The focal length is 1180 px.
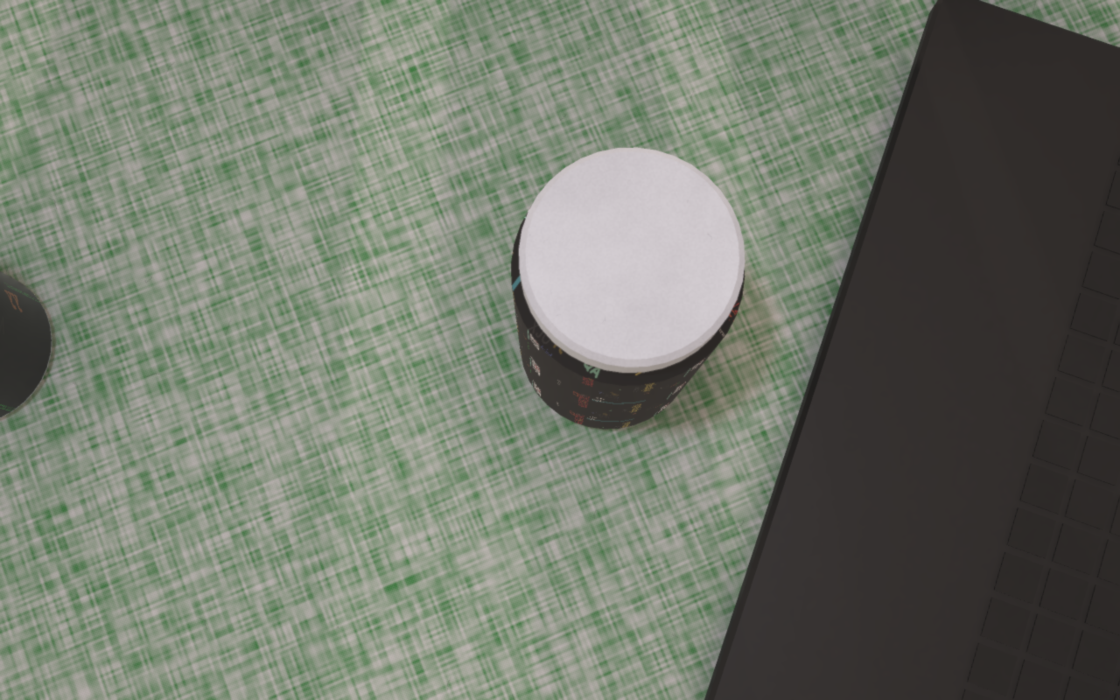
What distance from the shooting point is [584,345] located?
1.138 feet

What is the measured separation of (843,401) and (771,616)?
0.093 m

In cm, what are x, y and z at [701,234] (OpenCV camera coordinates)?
(4.2, -3.4, 35.3)

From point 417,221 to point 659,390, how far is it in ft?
0.551

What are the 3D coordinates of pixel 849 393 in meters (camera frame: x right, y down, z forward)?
(0.120, 0.018, 0.488)

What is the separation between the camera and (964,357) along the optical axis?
0.491m

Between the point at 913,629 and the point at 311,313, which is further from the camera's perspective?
the point at 311,313

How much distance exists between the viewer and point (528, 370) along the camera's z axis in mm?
465

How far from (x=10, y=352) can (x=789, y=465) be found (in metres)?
0.312

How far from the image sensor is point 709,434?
49.6 centimetres

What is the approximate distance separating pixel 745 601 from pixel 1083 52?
0.920 ft

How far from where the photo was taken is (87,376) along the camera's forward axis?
0.498m

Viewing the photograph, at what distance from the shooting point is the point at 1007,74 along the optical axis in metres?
0.513

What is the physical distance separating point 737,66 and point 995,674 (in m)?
0.277

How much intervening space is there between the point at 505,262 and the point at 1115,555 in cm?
27.7

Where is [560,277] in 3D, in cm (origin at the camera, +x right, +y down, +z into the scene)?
(0.0, -2.1, 35.0)

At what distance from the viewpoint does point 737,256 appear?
35.2cm

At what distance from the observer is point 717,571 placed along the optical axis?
48.6 centimetres

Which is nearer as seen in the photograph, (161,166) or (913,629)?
(913,629)

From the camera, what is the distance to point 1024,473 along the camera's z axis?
0.483 m
